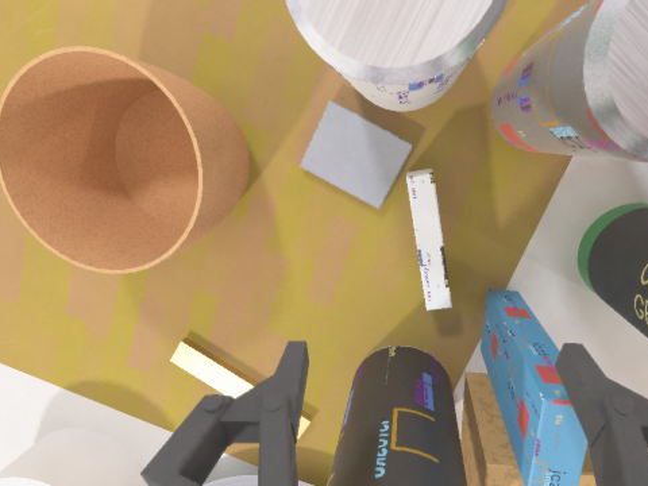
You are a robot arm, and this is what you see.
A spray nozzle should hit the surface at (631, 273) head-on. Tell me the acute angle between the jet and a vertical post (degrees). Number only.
90
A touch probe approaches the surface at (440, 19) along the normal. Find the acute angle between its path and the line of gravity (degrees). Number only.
0
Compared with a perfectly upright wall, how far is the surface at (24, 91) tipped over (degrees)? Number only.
0
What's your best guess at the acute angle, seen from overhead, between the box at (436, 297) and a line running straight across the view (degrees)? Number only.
78
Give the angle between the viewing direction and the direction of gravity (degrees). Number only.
19
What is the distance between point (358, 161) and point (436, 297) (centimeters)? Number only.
9
